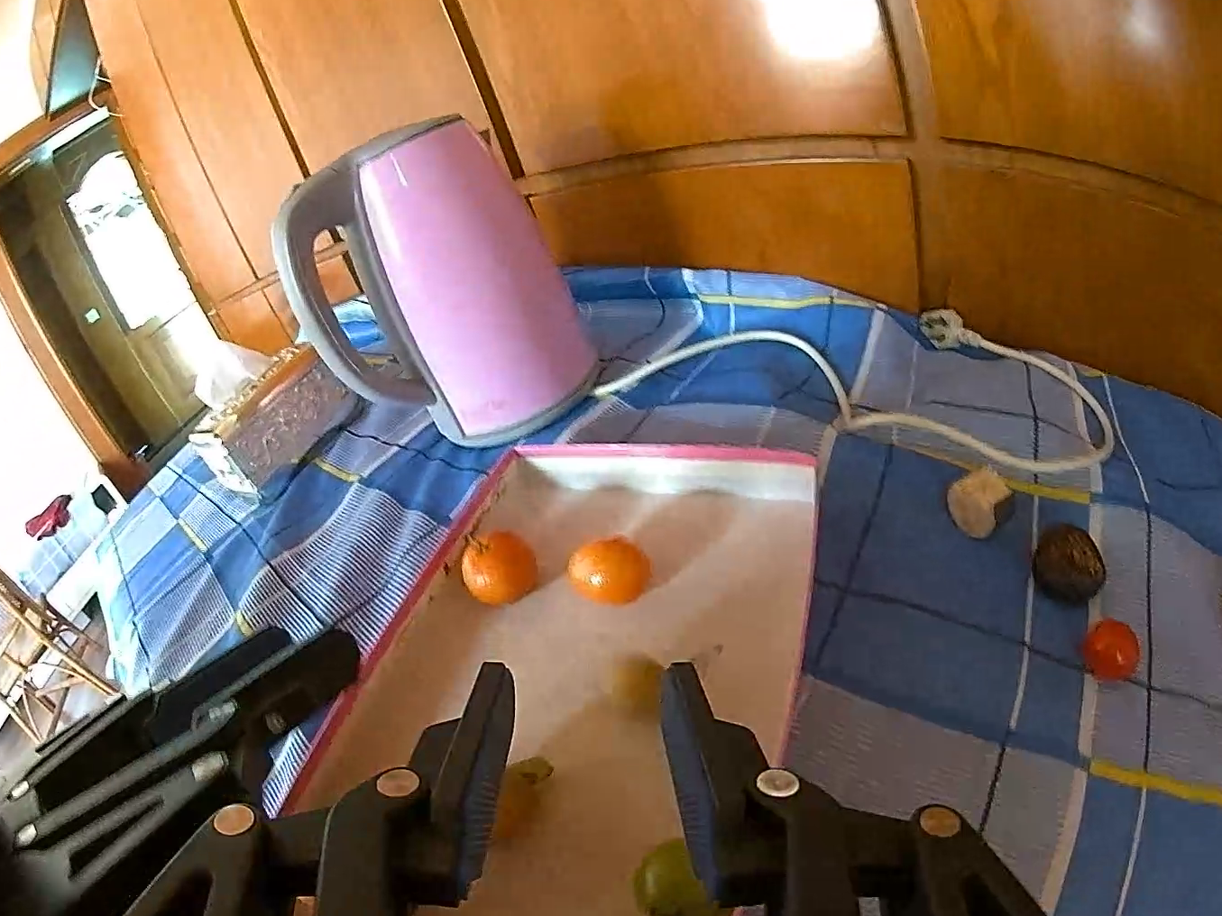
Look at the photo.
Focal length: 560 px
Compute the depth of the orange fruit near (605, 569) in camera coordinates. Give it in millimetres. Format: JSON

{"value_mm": 258}

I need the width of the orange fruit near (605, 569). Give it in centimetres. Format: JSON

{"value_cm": 3.9}

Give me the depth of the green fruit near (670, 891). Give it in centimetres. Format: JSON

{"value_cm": 14.4}

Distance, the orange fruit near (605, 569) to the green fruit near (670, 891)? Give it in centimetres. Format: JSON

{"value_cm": 14.8}

